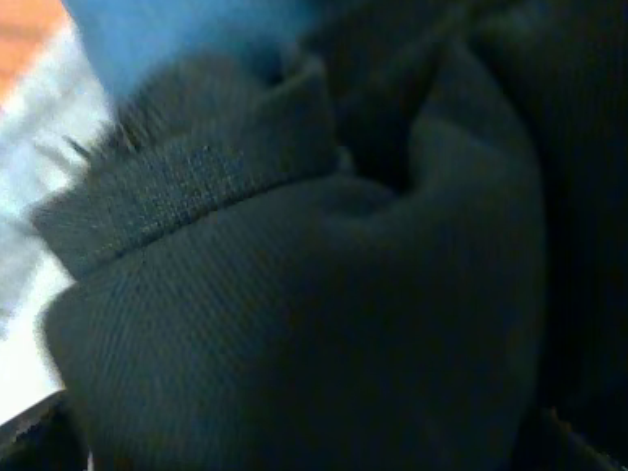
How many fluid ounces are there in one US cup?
8 fluid ounces
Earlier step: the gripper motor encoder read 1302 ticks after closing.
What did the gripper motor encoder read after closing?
The encoder read 1302 ticks after closing.
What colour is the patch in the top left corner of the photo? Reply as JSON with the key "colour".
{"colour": "orange"}
Which has the larger depth value, the surface at 30,367 or the surface at 210,445?
Probably the surface at 30,367.
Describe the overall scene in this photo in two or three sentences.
A close-up, blurry view is mostly filled by dark, folded fabric with a visible seam near one edge. Behind it are a patch of blue at the top, a pale whitish area on the left and a bit of orange in the corner. Dark shapes that are probably parts of the gripper show at the bottom edge.
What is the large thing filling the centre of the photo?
Folded fabric with a seam
